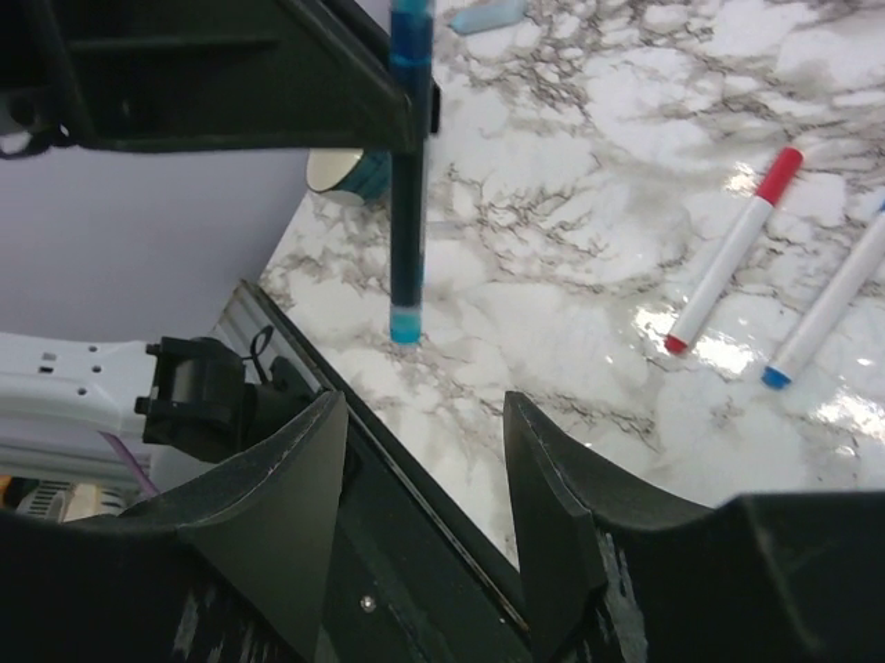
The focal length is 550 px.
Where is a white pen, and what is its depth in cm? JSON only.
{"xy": [744, 231], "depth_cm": 28.8}
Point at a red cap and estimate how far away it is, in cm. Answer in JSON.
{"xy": [788, 162], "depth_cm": 28.3}
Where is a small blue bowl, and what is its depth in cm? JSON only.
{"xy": [351, 178], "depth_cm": 49.7}
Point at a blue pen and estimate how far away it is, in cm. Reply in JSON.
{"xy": [404, 293], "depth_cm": 14.9}
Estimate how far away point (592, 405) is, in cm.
32.5
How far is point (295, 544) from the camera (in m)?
0.10
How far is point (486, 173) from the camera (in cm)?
45.9
